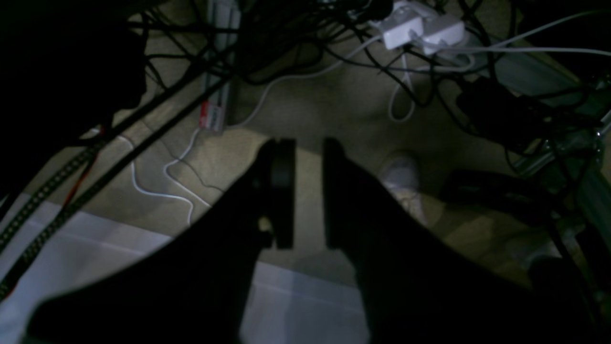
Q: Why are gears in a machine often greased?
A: Grease reduces friction and wear between the gear teeth.
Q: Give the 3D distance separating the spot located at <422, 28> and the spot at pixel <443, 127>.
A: about 38.4 centimetres
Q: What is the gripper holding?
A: Nothing
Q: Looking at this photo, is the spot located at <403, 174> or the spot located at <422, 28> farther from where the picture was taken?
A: the spot located at <403, 174>
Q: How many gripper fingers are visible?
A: Two gripper fingers are visible.
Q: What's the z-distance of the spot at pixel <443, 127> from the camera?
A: about 70.8 centimetres
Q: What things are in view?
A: Black cables, white cords, metal rails, dark gripper fingers
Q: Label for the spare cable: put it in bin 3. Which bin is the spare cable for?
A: Bin 3
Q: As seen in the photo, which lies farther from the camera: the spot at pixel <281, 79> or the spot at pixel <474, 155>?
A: the spot at pixel <474, 155>
